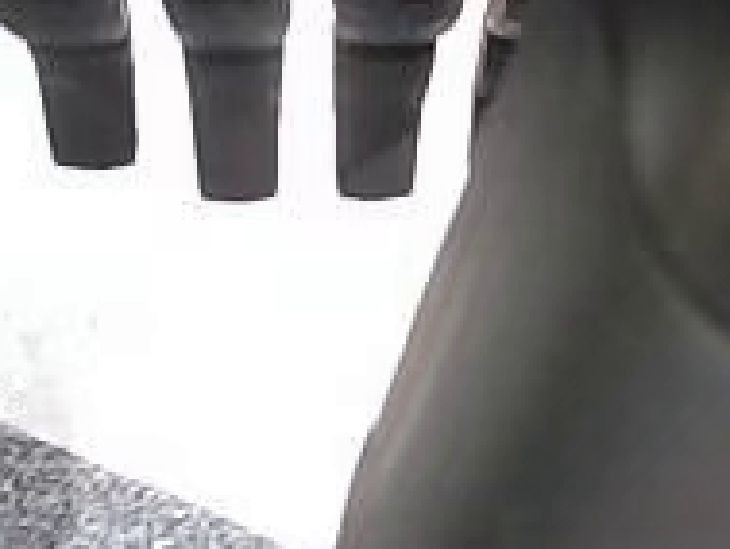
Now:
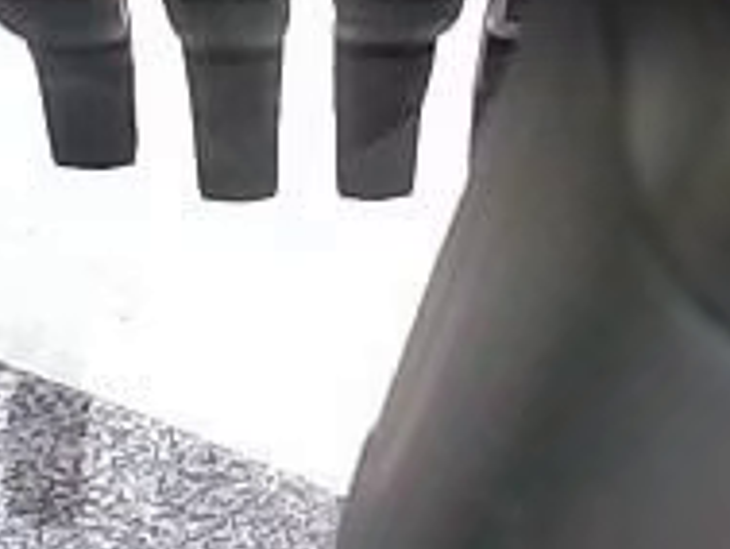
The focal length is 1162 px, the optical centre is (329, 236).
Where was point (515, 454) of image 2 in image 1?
on the gripper
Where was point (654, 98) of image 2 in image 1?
on the gripper
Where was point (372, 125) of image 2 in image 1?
on the gripper
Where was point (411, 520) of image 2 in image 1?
on the gripper
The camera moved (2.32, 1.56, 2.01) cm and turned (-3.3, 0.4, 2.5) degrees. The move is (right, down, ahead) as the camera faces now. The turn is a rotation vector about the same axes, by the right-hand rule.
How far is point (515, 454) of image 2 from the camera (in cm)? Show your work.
Match in image 1: it moves with the camera, so can't triangulate
Depth by eye ≈ 6.2 cm
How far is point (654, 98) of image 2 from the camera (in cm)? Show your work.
Match in image 1: it moves with the camera, so can't triangulate
Depth by eye ≈ 5.4 cm
